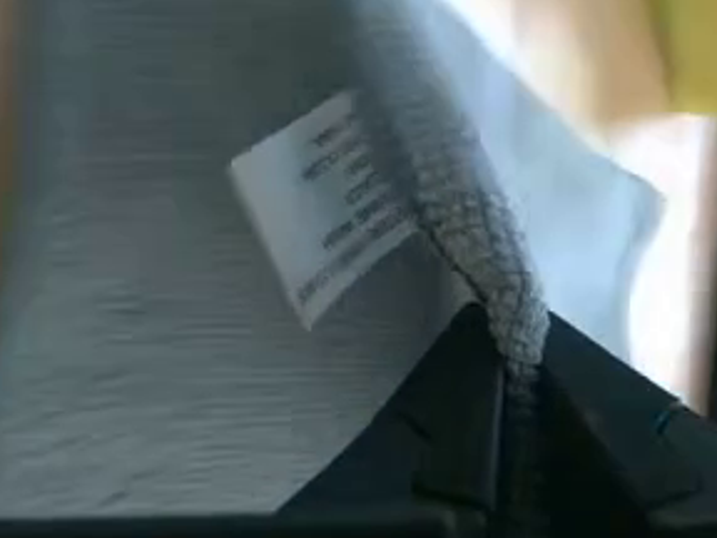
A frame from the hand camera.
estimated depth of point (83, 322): 14.3 cm
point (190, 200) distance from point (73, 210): 2.4 cm
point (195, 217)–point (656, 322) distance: 33.1 cm
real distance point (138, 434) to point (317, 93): 7.8 cm
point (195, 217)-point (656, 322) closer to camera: Point (195, 217)
